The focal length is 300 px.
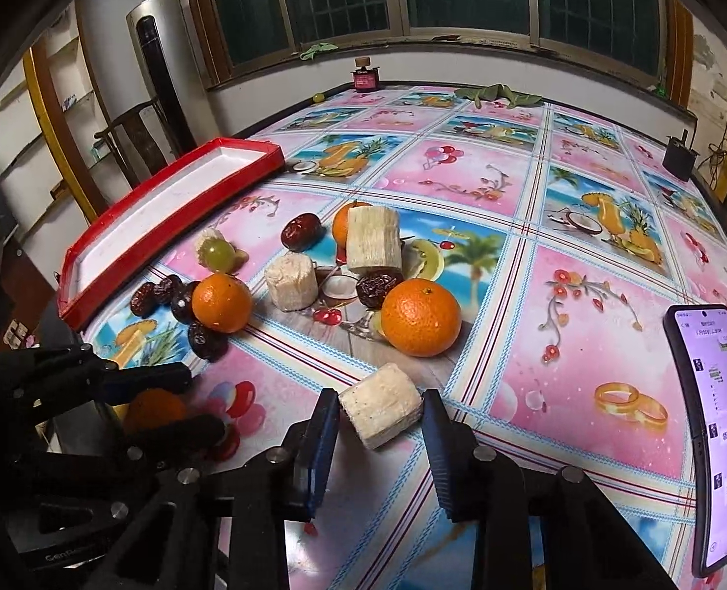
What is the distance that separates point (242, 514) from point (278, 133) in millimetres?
524

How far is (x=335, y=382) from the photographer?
0.14 m

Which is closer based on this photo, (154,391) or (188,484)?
(188,484)

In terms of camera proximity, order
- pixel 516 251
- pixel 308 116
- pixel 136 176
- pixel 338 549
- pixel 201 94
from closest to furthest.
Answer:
pixel 338 549 < pixel 516 251 < pixel 308 116 < pixel 136 176 < pixel 201 94

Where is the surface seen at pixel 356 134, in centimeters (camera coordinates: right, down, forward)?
(-1.2, -21.7, 36.7)

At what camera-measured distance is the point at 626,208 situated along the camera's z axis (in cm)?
20.2

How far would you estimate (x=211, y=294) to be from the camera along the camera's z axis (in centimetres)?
15.1

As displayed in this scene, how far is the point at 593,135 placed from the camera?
34.0 cm

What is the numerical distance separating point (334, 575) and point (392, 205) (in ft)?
0.78

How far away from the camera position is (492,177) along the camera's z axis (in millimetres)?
248

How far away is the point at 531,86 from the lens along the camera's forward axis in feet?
2.95

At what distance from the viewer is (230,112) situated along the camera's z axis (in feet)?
5.52

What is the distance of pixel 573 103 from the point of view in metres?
0.84

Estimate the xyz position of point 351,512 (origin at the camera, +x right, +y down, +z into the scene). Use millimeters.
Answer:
(-6, 85, 97)

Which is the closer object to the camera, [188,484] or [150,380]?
[188,484]

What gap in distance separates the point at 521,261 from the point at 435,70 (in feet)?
4.45

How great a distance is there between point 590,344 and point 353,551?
0.15 metres
